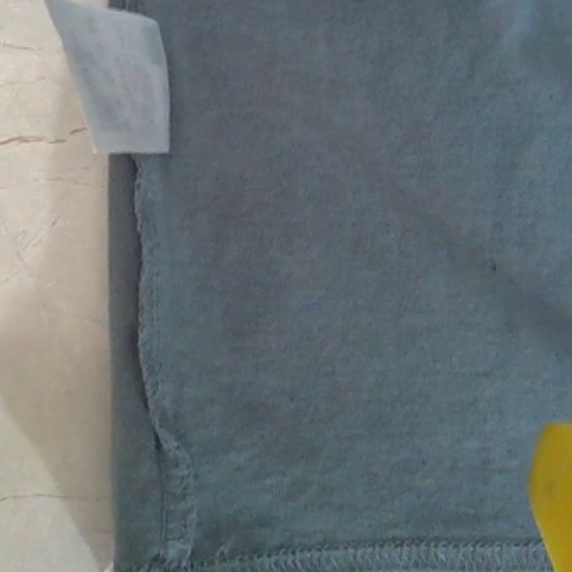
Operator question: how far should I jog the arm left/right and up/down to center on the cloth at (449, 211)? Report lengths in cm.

right: 5.6 cm / up: 0.2 cm

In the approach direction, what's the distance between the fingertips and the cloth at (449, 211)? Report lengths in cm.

~7.4 cm

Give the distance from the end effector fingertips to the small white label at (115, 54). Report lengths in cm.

~9.6 cm

